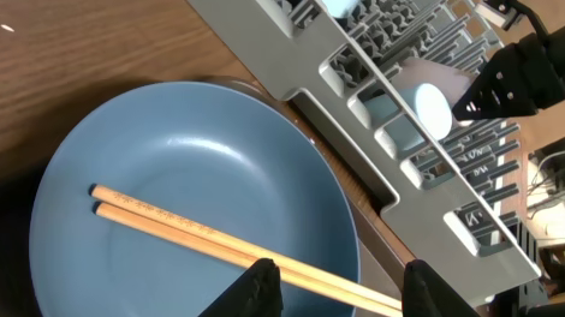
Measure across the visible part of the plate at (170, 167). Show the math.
True span ≈ 19.2 cm
Opposite edges: (30, 262), (321, 157)
Apparent span = √((321 - 30)² + (262 - 157)²) = 309 px
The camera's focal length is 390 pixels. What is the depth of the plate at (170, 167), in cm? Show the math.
Distance = focal length × true span / apparent span = 390 × 19.2 / 309 = 24.2 cm
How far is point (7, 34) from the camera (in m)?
0.242
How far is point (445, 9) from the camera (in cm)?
74.0
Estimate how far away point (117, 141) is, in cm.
23.1
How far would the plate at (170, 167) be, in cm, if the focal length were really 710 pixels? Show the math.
Distance = focal length × true span / apparent span = 710 × 19.2 / 309 = 44.1 cm
